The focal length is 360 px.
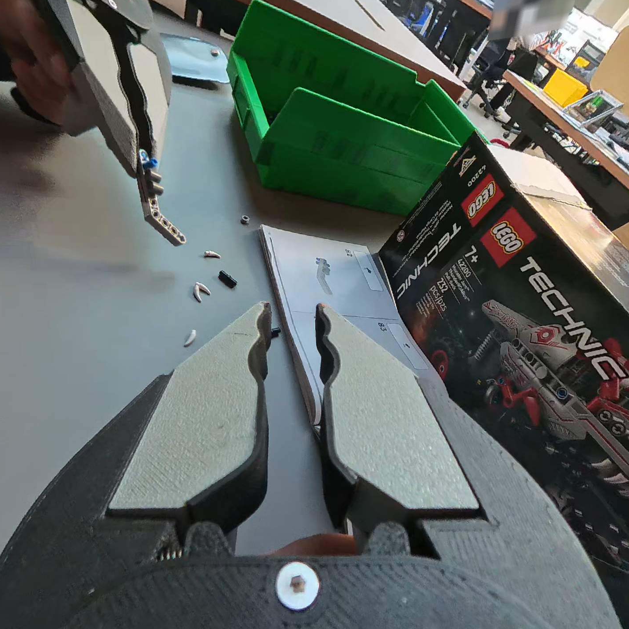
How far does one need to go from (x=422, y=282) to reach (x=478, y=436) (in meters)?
0.261

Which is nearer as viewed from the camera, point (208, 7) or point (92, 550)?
point (92, 550)

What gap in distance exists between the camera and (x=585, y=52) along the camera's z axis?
3.800 m

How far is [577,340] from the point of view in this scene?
8.55 inches

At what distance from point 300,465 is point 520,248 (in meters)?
0.204

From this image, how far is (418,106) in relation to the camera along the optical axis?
57.5cm

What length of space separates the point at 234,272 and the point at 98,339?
0.118 metres

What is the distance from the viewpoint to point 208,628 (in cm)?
4.2

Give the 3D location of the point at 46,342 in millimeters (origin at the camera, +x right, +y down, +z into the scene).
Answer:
(-156, 17, 196)

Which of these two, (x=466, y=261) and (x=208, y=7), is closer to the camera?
(x=466, y=261)

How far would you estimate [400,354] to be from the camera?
0.305m

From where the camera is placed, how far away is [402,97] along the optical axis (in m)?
0.560

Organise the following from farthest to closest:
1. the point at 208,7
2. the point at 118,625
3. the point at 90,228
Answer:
the point at 208,7
the point at 90,228
the point at 118,625

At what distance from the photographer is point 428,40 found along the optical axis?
10.194 feet

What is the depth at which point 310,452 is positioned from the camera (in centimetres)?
22.3

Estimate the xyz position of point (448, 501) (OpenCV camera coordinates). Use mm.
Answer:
(24, 35, 64)

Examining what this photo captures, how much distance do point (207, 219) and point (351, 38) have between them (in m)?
0.557

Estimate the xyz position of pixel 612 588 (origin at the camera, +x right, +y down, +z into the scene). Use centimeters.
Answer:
(16.1, 14.9, 19.1)

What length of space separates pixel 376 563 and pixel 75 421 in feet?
0.615

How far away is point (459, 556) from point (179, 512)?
0.155ft

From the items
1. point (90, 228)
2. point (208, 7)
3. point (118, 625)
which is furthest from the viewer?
point (208, 7)

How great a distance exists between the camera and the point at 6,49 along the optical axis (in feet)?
0.868

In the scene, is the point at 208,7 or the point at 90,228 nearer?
the point at 90,228
